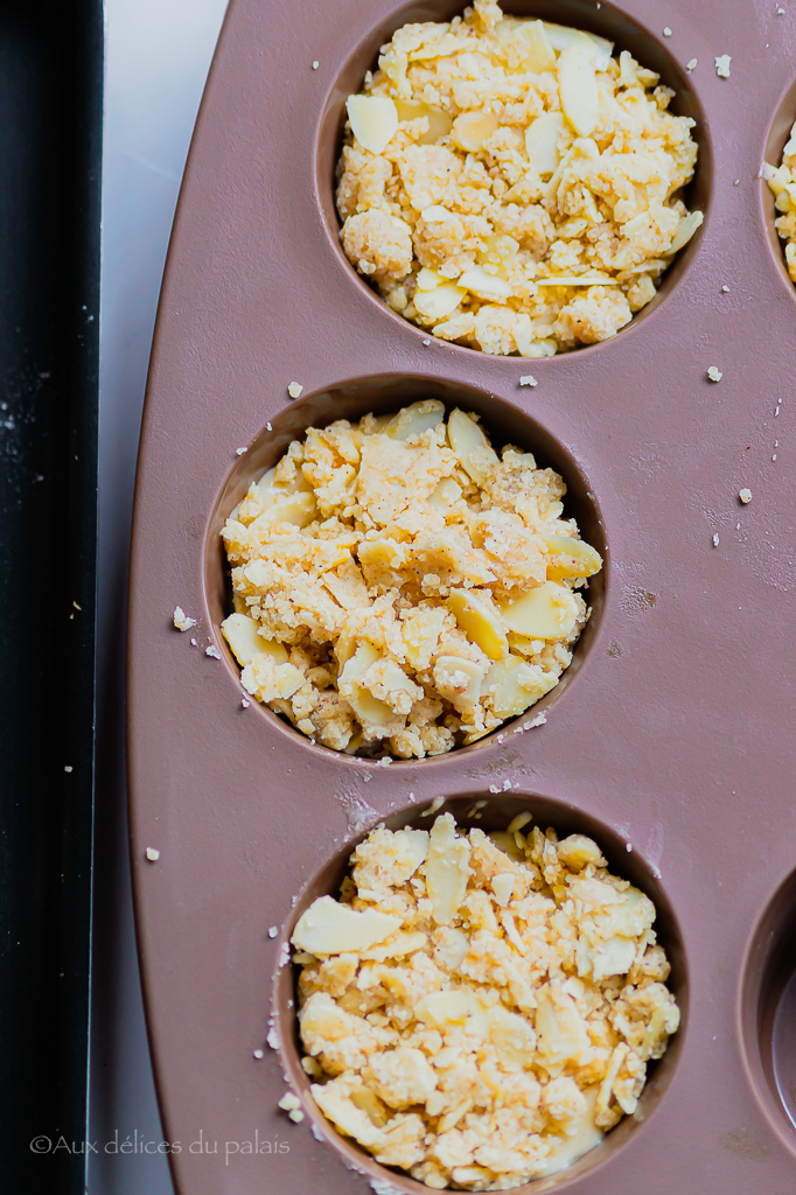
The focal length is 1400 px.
<question>In this picture, how far from the camera is the almond flake at (x=341, y=928)?</question>
<answer>24 centimeters</answer>
<question>Give me a length estimate for the sliced almond at (x=446, y=868).</question>
<answer>2 centimeters</answer>
<question>What width must the gripper clear to close on the almond flake at (x=341, y=928)?</question>
<answer>1 centimeter</answer>
<question>What's the real length of the almond flake at (x=341, y=928), longest dimension?</question>
<answer>2 centimeters</answer>
<question>Give your best guess for how wide the muffin pan cavity at (x=391, y=402) is.</question>
<answer>7 centimeters</answer>
<question>Kindly provide the distance between the almond flake at (x=341, y=928) and the sliced almond at (x=446, y=868).</question>
<answer>2 centimeters</answer>
